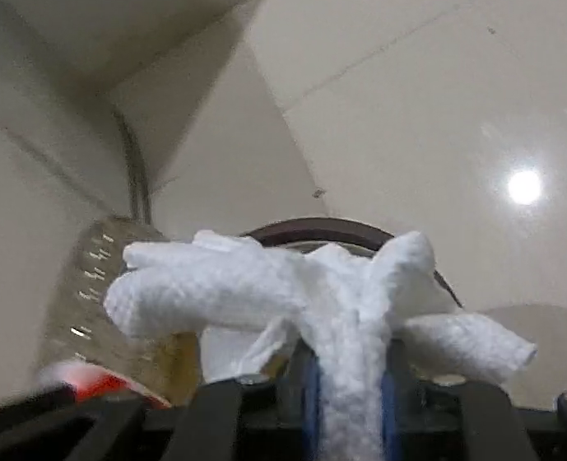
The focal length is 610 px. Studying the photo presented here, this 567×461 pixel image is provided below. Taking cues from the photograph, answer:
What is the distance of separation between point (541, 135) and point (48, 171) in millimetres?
573

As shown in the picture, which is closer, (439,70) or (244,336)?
(244,336)

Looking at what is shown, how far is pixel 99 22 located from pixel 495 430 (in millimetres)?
1033

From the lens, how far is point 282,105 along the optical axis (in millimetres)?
858

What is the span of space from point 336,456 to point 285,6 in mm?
949

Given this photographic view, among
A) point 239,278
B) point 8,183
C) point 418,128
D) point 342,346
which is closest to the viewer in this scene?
point 342,346

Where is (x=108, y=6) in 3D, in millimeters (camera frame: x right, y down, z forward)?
(-304, -372, 959)

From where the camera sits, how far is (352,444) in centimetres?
11.6

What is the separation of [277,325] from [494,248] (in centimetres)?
53.3

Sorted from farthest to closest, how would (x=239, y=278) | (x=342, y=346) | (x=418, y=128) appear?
(x=418, y=128) → (x=239, y=278) → (x=342, y=346)

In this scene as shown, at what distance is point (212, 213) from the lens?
2.688 ft

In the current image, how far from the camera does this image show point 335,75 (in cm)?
84.0

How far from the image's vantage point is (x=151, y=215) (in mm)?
867

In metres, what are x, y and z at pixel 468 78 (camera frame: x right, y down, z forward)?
(0.233, -0.193, 0.738)

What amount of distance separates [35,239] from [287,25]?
0.549m

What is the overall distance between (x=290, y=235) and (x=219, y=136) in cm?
49.3

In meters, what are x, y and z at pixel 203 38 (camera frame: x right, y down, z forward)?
(-0.143, -0.331, 1.025)

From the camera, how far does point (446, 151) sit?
70.3cm

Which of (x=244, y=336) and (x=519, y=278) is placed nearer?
(x=244, y=336)

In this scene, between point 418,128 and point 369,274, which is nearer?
point 369,274

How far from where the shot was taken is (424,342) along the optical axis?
0.450 ft

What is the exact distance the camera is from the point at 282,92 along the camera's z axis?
87.2 centimetres

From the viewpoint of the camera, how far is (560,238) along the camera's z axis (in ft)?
1.939
